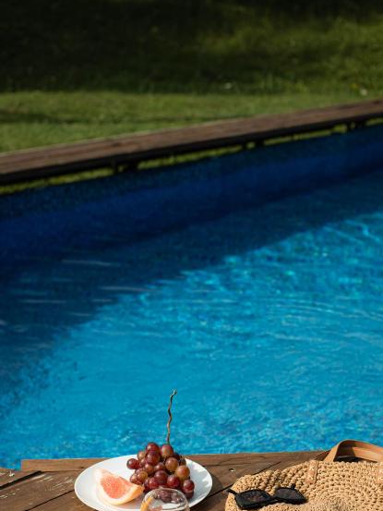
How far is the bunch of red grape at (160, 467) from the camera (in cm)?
281.8
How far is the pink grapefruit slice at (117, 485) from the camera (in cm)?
280.9
